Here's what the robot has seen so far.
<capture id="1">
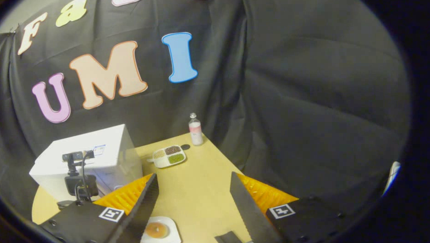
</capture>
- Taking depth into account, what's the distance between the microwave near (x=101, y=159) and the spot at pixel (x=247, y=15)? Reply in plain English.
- Just about 1.155 m.
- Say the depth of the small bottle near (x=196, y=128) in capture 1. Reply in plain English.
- The depth is 0.730 m.
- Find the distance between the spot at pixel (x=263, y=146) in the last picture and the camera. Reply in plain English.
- 0.986 m or so.
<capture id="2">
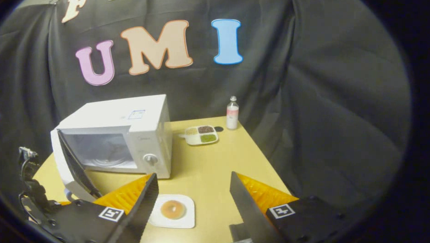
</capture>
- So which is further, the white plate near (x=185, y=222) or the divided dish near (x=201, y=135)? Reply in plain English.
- The more distant is the divided dish.
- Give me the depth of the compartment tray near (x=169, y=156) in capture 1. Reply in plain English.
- Depth: 0.694 m.
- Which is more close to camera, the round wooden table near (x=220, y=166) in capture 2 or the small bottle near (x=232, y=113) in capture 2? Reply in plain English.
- The round wooden table is closest.
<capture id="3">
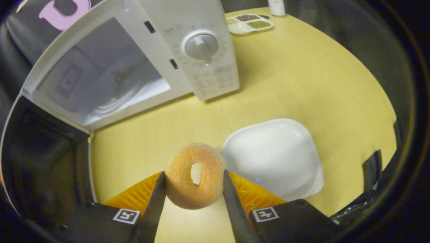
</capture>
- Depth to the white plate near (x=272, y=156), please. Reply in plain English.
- 0.214 m or so.
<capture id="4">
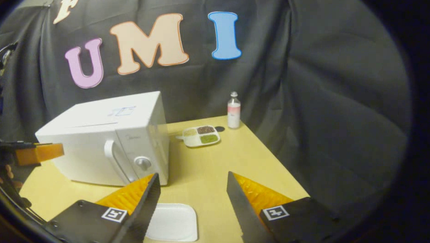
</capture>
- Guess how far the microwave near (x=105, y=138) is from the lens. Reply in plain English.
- Looks like 0.273 m.
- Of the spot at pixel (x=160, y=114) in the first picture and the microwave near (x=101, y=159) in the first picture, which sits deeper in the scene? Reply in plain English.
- The spot at pixel (x=160, y=114) in the first picture is deeper.
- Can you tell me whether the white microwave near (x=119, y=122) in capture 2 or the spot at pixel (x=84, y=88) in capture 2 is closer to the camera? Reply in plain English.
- That would be the white microwave near (x=119, y=122) in capture 2.
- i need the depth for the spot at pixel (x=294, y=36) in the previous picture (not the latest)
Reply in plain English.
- That's 0.325 m.
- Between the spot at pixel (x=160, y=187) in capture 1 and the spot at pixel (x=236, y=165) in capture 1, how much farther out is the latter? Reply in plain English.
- Approximately 0.633 m.
